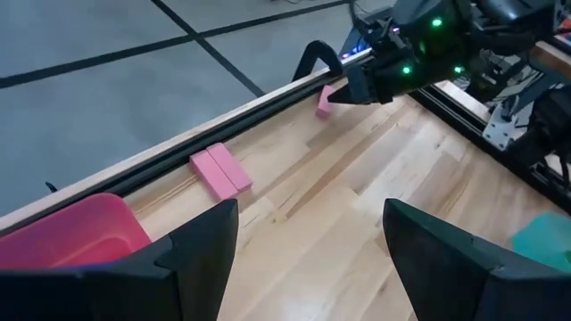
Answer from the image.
Depth to pixel (199, 121), please.
A: 47.6 centimeters B: 152.3 centimeters C: 272.5 centimeters D: 85.1 centimeters
B

Estimate depth: pixel (136, 64).
A: 439.2 centimeters B: 164.2 centimeters C: 100.4 centimeters D: 268.6 centimeters
B

How much farther from the viewer is pixel (371, 152) than pixel (349, 222)?
A: 5.0 centimeters B: 9.7 centimeters
B

